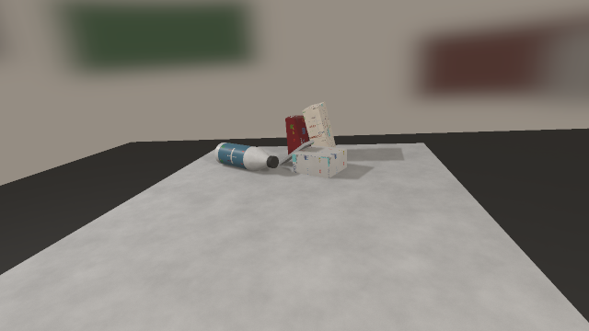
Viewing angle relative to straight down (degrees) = 72
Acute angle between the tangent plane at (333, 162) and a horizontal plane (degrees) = 89
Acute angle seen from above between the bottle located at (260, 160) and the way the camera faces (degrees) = 50
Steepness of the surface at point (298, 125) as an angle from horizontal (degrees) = 90
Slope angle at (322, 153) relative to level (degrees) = 1
